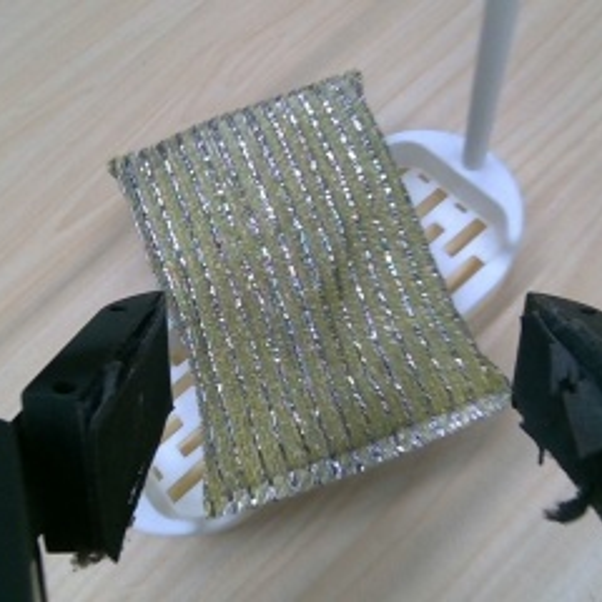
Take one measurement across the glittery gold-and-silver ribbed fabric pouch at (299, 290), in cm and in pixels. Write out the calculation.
Physical size ≈ 8.0 cm
Edges: (181, 332), (425, 246)
Size in pixels = √((425 - 181)² + (332 - 246)²) = 259 px
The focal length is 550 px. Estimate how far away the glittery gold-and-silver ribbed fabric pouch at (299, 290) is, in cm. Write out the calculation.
Depth = focal length × physical size / size in pixels = 550 × 8.0 / 259 = 17.0 cm
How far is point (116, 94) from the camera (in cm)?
25.7
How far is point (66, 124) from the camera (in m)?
0.255
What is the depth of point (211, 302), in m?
0.169
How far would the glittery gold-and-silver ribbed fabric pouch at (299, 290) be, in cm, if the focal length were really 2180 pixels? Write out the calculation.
Depth = focal length × physical size / size in pixels = 2180 × 8.0 / 259 = 67.3 cm
